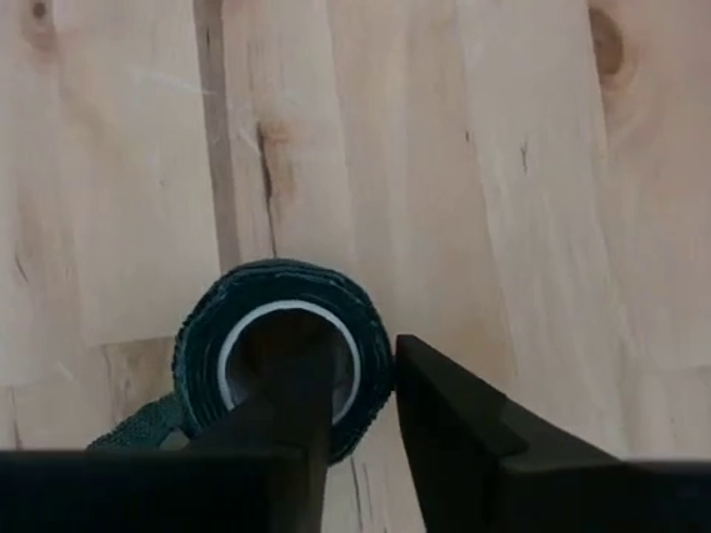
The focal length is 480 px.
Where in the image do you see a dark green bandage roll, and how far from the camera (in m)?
(203, 348), 0.105 m

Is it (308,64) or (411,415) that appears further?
(308,64)

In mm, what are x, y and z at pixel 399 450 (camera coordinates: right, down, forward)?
(13, 57, 148)

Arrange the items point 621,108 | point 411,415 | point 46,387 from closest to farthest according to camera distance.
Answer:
point 411,415 → point 46,387 → point 621,108

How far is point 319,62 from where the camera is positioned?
0.154 meters

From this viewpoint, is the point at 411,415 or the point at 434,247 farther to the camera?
the point at 434,247

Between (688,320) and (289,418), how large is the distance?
5.80 inches

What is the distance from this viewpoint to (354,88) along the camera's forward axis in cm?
15.4

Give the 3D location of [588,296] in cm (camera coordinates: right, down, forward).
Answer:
(7.3, 1.0, 15.6)

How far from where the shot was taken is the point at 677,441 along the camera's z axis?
0.155 meters

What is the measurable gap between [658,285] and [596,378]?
0.118 feet

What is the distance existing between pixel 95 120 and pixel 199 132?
0.034 metres

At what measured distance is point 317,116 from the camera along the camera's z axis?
15.3cm

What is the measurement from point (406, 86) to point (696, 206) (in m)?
0.101

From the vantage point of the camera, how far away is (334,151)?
153mm

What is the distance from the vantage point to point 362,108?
0.154 metres

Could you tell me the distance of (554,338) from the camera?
0.154 m

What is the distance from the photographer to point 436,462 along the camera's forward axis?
79mm
